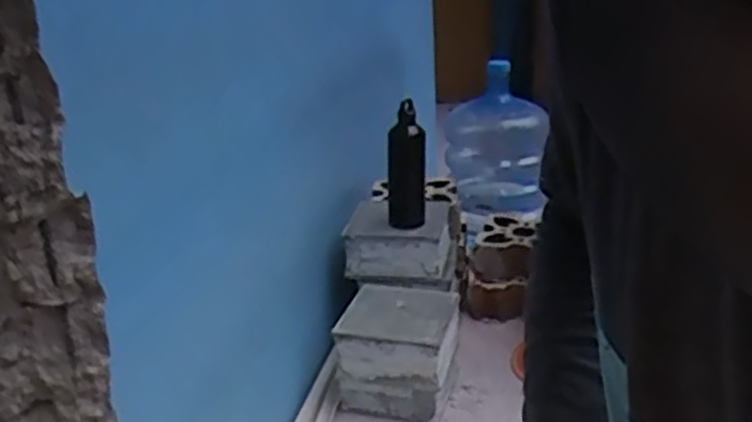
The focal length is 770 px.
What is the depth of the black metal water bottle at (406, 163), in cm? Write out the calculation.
Edges: (406, 98), (406, 229)
Physical size ≈ 25.3 cm
Apparent size = 229 - 98 = 131 px
Depth = focal length · physical size / apparent size = 770 · 25.3 / 131 = 148.7 cm
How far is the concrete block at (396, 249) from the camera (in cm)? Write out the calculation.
Edges: (344, 244), (450, 244)
Physical size ≈ 21.4 cm
Apparent size = 450 - 344 = 106 px
Depth = focal length · physical size / apparent size = 770 · 21.4 / 106 = 155.5 cm
